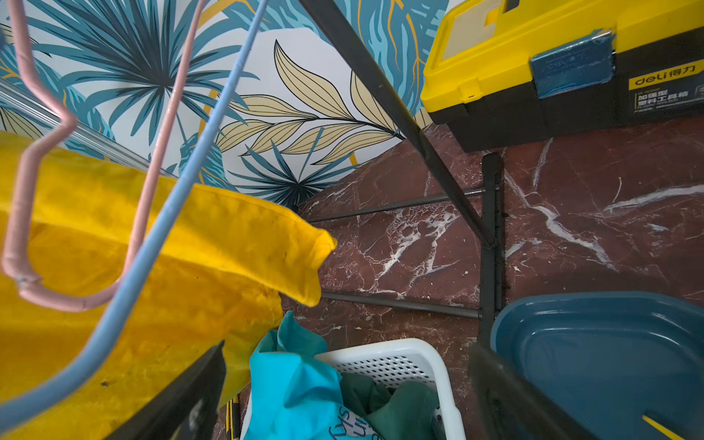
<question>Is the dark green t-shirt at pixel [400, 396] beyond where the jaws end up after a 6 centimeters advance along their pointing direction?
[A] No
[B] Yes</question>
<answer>B</answer>
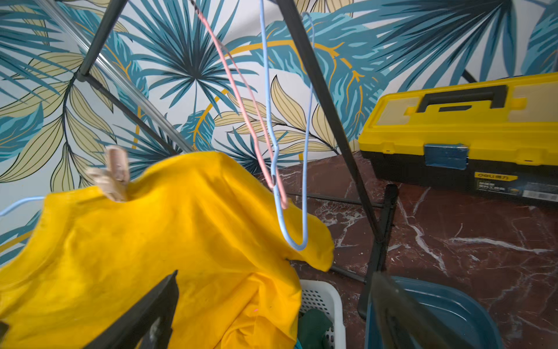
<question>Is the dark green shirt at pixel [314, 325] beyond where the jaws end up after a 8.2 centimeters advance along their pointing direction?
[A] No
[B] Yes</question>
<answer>B</answer>
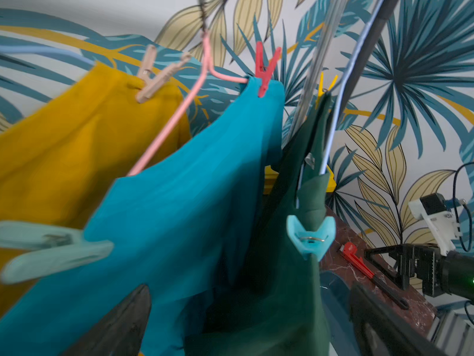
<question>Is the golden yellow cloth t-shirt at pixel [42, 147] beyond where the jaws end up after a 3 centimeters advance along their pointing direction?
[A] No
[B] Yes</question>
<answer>B</answer>
